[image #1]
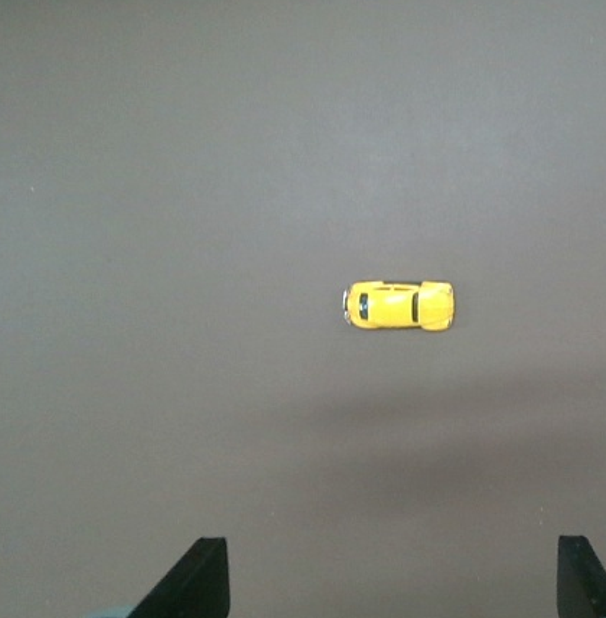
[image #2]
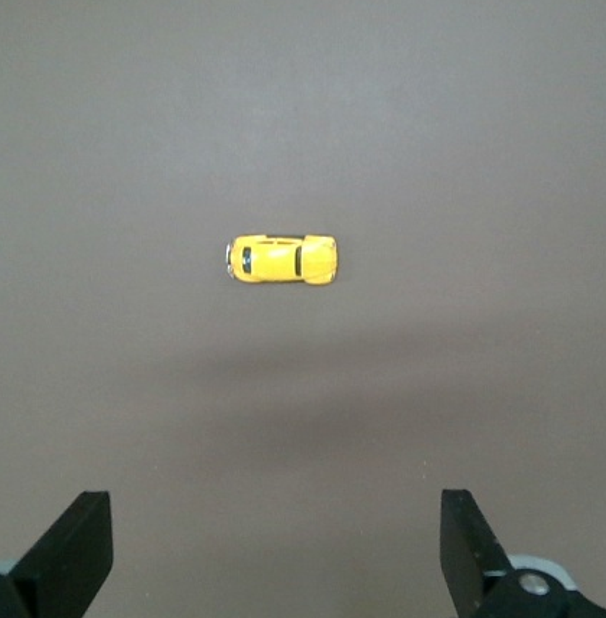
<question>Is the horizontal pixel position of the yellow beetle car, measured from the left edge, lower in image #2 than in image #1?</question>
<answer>Yes</answer>
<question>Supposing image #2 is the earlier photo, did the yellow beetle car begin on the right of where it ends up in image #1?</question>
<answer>No</answer>
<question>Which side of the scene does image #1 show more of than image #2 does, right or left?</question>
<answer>Left</answer>
